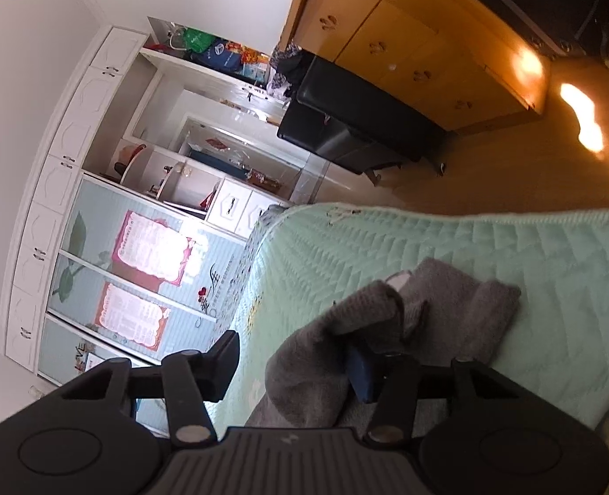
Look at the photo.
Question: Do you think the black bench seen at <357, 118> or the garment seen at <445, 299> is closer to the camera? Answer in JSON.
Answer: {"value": "garment"}

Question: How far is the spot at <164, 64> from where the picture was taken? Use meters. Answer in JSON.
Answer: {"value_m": 2.328}

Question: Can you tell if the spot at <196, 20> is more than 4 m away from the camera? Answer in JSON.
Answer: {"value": false}

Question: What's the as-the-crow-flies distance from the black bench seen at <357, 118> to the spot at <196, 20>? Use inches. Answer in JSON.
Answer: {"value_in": 67.5}

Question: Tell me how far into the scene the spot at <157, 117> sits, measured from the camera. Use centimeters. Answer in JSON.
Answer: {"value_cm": 334.6}

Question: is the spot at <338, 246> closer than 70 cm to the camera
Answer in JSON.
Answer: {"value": true}

